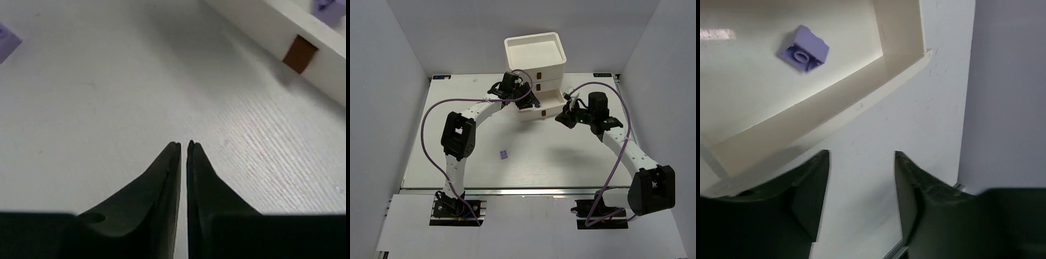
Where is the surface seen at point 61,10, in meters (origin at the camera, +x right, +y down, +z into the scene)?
(-0.116, -0.123, 0.384)

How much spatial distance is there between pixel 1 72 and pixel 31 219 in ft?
1.253

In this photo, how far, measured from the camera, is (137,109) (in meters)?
0.350

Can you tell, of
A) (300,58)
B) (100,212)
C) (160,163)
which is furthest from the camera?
(300,58)

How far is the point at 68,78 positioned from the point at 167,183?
0.287 m

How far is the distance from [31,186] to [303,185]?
243mm

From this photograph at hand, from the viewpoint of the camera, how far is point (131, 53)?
36.3 centimetres

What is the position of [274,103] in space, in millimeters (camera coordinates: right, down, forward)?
(94, -24, 333)

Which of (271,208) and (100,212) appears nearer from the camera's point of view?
(100,212)

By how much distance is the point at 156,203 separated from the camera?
8.8 centimetres

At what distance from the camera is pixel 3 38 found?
364 mm

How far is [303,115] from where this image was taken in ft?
1.075

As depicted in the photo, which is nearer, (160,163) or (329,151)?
(160,163)

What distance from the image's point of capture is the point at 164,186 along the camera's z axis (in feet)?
0.329

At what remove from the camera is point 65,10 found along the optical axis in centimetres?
38.3

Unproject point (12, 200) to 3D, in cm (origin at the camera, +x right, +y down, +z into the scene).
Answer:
(-14.4, 6.3, 34.6)

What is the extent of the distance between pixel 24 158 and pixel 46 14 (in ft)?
0.491

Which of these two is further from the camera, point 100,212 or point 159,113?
point 159,113

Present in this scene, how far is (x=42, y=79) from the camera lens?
0.369 metres

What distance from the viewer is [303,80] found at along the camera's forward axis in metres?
0.334

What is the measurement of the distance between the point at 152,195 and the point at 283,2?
23.4 cm

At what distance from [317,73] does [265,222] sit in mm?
305

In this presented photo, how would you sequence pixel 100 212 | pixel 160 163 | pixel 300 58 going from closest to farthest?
1. pixel 100 212
2. pixel 160 163
3. pixel 300 58
